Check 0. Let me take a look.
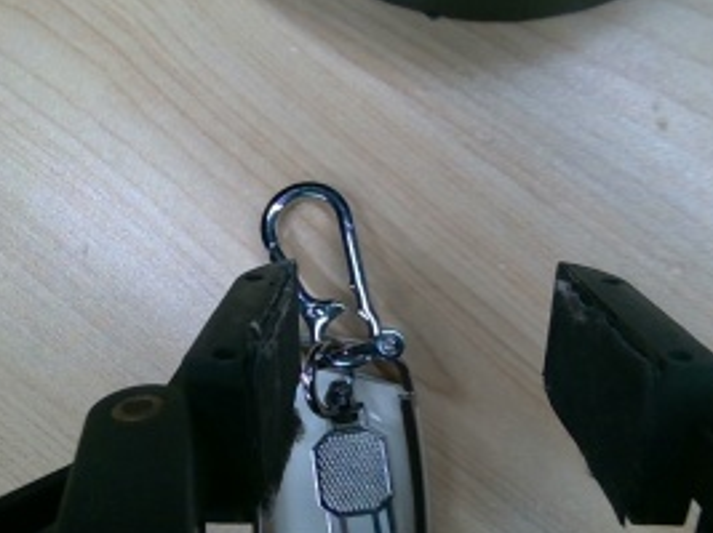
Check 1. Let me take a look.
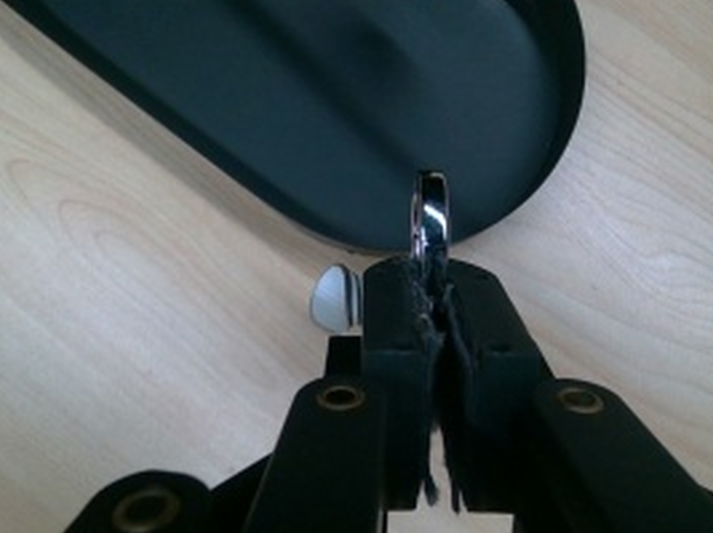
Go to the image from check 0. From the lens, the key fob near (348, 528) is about 120 mm away.
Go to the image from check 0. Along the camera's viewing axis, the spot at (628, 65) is 134 mm out.
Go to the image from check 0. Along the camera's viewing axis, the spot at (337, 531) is 121 mm out.
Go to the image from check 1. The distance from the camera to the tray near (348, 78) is 262 mm.
